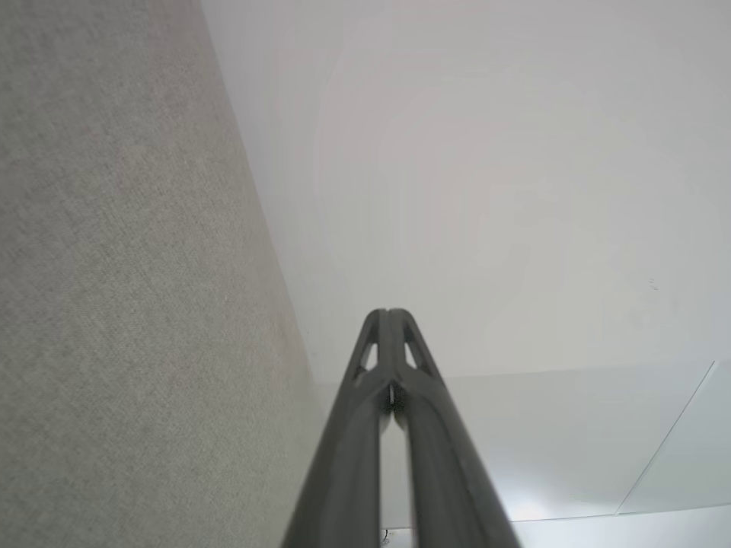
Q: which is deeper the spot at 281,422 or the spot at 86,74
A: spot at 281,422
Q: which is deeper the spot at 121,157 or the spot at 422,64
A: spot at 422,64
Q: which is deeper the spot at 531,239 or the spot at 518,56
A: spot at 531,239
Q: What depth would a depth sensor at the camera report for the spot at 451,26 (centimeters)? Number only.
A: 42.8
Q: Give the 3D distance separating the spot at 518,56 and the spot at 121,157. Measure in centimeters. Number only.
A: 44.1
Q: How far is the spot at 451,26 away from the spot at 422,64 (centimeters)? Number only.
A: 5.3
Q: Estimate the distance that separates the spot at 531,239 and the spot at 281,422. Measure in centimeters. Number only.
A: 43.9
